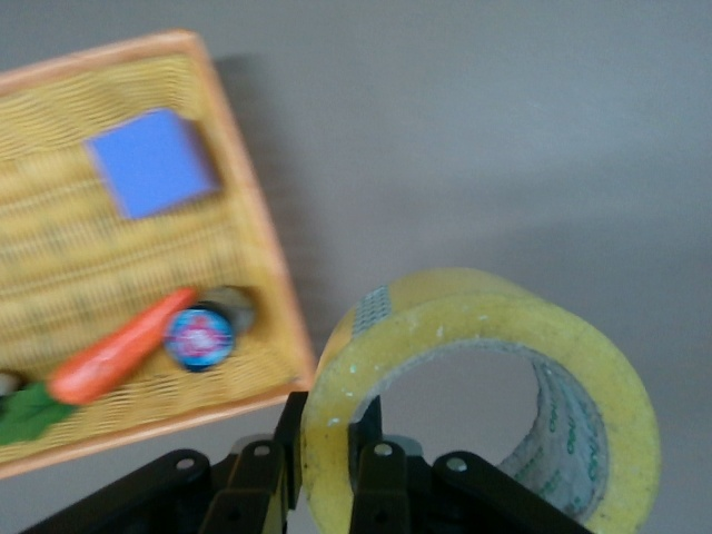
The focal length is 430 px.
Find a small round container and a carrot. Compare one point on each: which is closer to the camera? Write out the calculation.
Small round container: at (201, 334), depth: about 30.7 cm
Carrot: at (97, 367), depth: about 35.5 cm
Depths: 30.7 < 35.5
Closer to the camera: small round container
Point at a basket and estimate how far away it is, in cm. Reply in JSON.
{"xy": [82, 267], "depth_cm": 37.4}
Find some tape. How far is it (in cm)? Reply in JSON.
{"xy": [586, 455], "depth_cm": 14.2}
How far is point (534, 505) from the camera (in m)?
0.095
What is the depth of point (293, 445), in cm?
12.8
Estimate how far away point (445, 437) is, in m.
0.435
